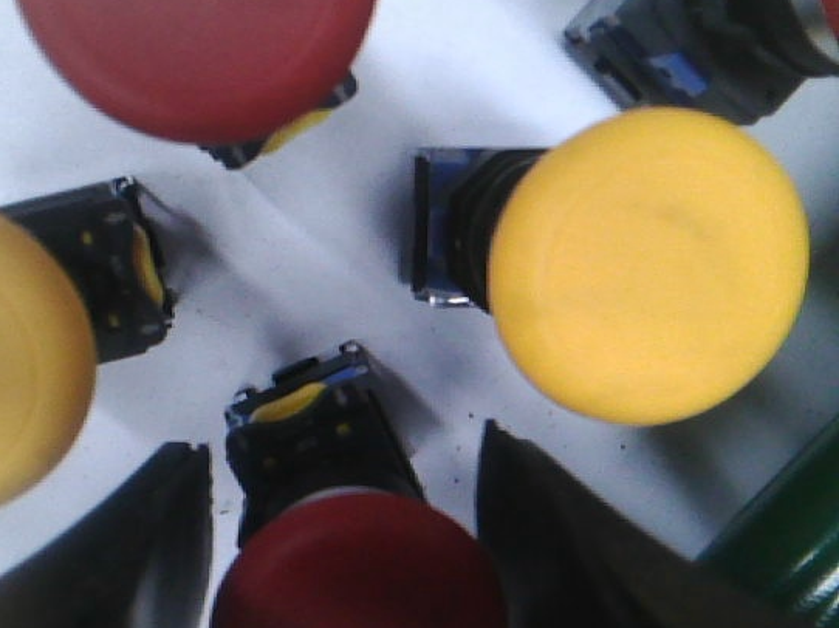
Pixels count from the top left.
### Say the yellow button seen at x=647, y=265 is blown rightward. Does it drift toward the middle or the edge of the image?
the edge

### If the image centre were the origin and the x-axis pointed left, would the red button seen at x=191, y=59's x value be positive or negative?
positive

